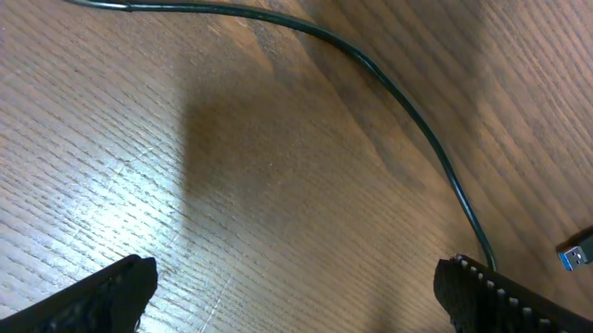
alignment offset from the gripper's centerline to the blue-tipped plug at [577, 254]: 0.191 m right, 0.072 m down
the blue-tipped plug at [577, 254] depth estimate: 0.204 m
